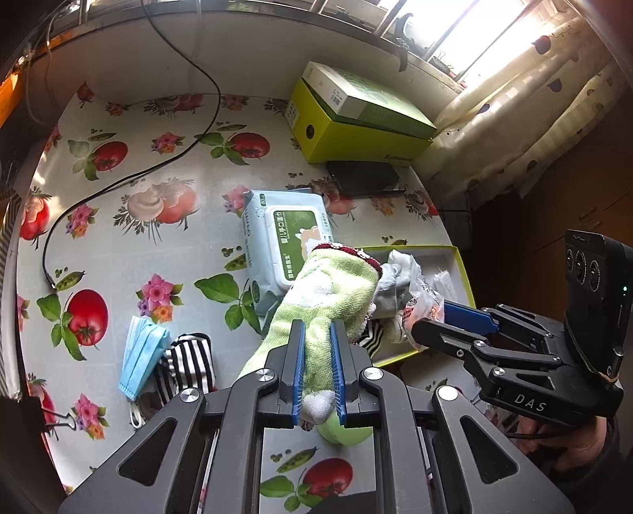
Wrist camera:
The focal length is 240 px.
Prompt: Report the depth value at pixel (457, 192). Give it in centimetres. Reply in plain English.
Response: Looking through the camera, pixel (457, 192) is about 54.5 centimetres away.

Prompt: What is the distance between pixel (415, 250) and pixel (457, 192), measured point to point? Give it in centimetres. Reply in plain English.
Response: A string stretched from pixel (415, 250) to pixel (457, 192) would measure 31.2 centimetres.

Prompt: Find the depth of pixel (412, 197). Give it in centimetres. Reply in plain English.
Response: The camera sees pixel (412, 197) at a depth of 47.5 centimetres.

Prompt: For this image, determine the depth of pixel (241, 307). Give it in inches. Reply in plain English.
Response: From where the picture was taken, pixel (241, 307) is about 10.6 inches away.

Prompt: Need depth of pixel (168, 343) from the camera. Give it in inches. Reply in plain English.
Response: The distance from the camera to pixel (168, 343) is 8.1 inches.

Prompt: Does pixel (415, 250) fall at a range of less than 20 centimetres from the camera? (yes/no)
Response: no

